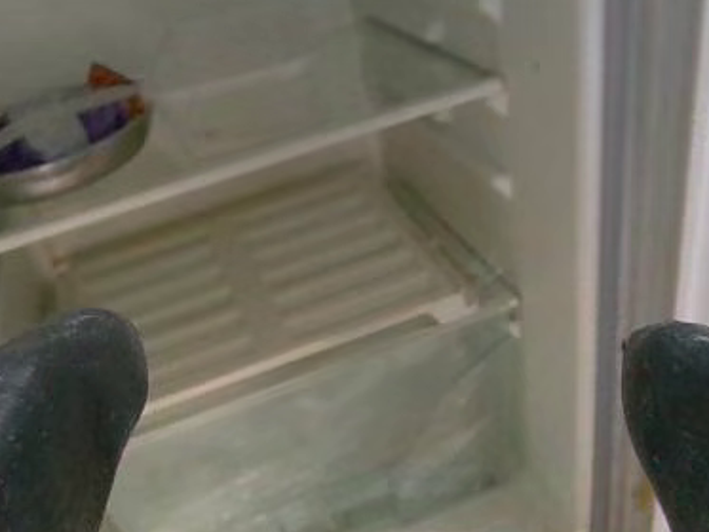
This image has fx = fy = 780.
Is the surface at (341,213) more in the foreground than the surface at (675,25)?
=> no
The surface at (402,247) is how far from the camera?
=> Roughly 67.4 cm from the viewpoint.
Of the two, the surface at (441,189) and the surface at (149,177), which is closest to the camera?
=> The closer one is the surface at (149,177).
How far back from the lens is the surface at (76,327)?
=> It's roughly 8.6 cm from the lens.
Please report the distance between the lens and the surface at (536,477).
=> Around 72.8 cm.
